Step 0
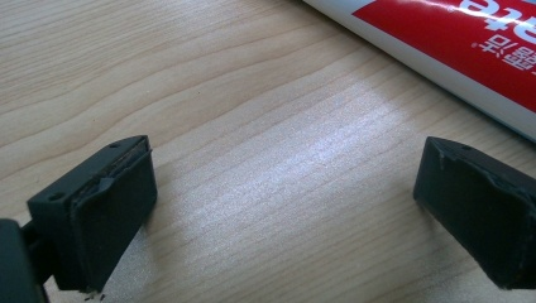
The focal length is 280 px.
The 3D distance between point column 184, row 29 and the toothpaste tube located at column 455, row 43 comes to 113 mm.
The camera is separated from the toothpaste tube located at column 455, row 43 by 99 mm.
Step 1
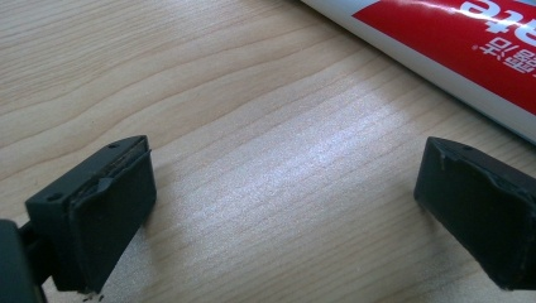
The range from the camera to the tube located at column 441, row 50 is 101 mm.
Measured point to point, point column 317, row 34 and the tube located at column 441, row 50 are 53 mm apart.
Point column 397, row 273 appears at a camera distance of 92 mm.
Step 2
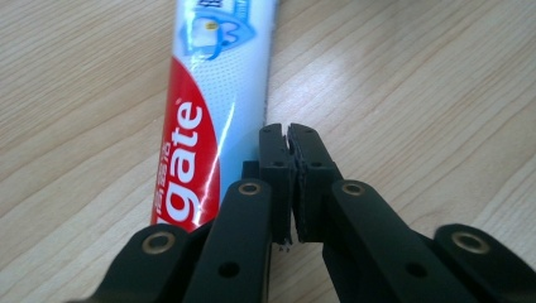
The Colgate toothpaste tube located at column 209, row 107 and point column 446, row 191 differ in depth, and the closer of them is the Colgate toothpaste tube located at column 209, row 107.
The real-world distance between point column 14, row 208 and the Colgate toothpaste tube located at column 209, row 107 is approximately 99 mm.
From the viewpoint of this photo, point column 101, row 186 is 123 mm away.
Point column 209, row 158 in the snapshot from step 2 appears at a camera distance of 99 mm.
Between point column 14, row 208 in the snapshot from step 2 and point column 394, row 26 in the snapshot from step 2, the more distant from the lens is point column 394, row 26 in the snapshot from step 2.
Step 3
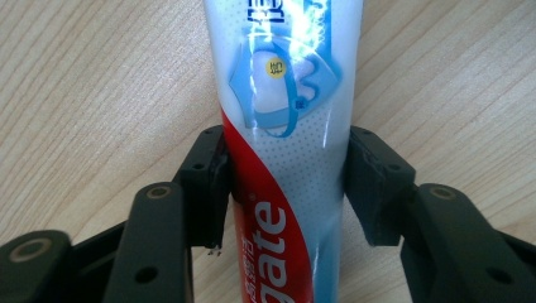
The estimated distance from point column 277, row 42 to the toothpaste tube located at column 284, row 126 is 21 mm.
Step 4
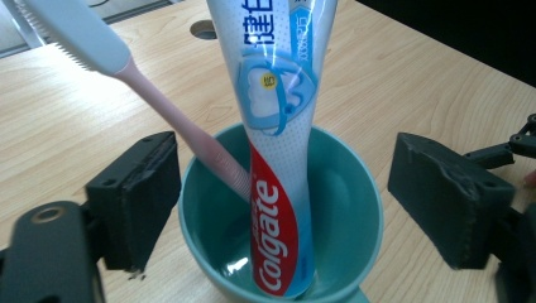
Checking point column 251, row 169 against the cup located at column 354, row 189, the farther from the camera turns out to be the cup located at column 354, row 189.
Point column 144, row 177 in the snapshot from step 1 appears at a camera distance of 81 mm.
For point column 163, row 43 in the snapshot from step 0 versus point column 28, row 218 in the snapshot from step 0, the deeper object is point column 163, row 43 in the snapshot from step 0.
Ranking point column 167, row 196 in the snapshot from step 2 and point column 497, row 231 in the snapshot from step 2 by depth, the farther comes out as point column 497, row 231 in the snapshot from step 2.
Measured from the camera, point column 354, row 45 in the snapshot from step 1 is 127 mm away.
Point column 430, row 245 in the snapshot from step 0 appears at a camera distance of 95 mm.
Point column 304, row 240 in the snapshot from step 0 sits 95 mm from the camera.
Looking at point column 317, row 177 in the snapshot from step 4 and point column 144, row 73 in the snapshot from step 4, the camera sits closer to point column 317, row 177 in the snapshot from step 4.
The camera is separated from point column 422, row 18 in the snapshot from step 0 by 101 mm.
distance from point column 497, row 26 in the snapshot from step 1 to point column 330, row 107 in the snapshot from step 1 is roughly 61 mm
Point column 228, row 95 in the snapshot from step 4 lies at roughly 293 mm from the camera.
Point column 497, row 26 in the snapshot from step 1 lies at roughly 92 mm from the camera.
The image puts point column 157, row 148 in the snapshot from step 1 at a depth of 106 mm.
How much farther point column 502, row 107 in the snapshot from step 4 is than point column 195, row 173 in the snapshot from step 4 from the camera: 200 mm.
